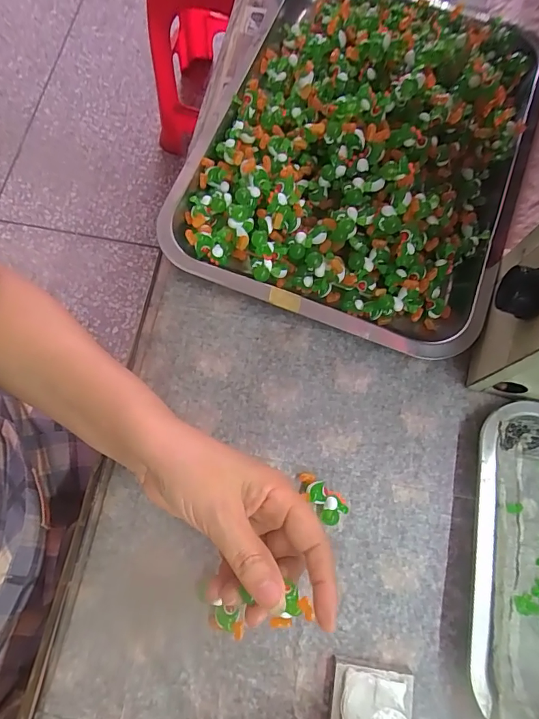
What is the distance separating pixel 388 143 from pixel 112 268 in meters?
1.032

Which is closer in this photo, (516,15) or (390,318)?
(390,318)

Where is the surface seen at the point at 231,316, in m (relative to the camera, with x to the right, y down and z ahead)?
(-0.031, -0.034, 0.346)

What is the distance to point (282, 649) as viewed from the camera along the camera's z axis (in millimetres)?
272

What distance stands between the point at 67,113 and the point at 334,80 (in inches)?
54.43

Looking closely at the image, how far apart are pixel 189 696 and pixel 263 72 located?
0.515 meters

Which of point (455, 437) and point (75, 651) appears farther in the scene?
point (455, 437)

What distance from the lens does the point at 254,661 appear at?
0.882 ft

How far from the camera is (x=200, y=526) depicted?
0.715ft

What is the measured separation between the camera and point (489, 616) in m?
0.274

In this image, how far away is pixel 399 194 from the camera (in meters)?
0.314

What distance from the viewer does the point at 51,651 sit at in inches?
10.57

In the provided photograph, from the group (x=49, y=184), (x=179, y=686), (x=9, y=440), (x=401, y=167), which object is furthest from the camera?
(x=49, y=184)

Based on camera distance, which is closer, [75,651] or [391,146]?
[75,651]

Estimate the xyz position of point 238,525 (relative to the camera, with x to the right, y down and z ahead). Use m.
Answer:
(-0.016, 0.085, 0.213)

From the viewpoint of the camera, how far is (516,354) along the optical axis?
0.274m

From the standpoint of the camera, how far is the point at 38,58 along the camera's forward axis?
1481mm

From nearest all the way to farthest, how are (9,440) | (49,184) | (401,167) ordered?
(401,167) < (9,440) < (49,184)

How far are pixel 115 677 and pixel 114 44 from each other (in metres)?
2.035

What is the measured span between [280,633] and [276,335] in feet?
0.698

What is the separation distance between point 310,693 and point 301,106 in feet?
1.483

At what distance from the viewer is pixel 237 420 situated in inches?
12.57

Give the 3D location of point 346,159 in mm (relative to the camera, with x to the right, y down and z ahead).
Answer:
(59, -154, 343)
